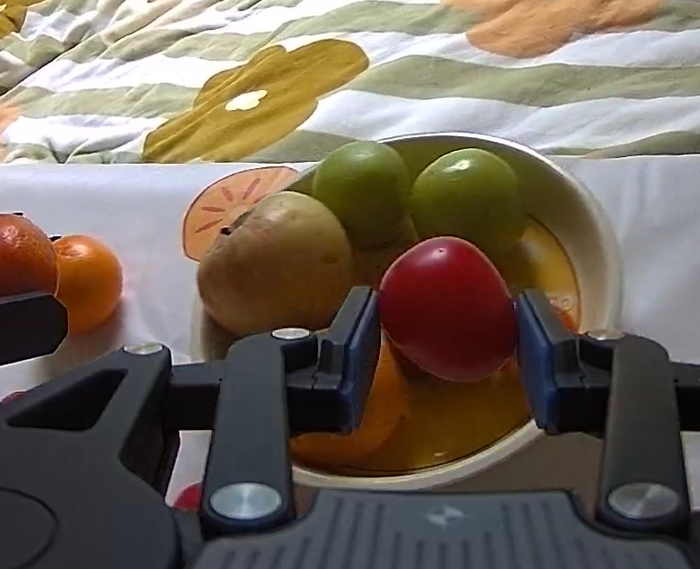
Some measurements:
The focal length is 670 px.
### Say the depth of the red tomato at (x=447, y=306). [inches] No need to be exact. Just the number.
5

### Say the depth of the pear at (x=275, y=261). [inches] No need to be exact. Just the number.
11

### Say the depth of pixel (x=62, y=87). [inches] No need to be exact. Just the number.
42

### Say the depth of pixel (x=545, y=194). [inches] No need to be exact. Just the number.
13

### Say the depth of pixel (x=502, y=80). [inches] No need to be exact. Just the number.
28

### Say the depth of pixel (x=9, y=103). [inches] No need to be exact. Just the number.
43

